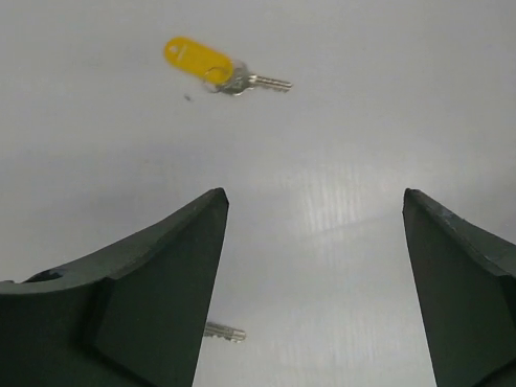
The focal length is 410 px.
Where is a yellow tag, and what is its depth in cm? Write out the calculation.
Location: (188, 55)
Edges: (165, 45), (231, 75)
Size in the image = √((231 − 165)² + (75 − 45)²) = 72 px
Physical size ≈ 5.0 cm
Depth = focal length × physical size / size in the image = 410 × 5.0 / 72 = 28.5 cm
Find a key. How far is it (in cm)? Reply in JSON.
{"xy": [212, 329], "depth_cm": 26.7}
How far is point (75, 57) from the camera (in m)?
0.272
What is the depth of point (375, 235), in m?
0.300
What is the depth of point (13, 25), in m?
0.266
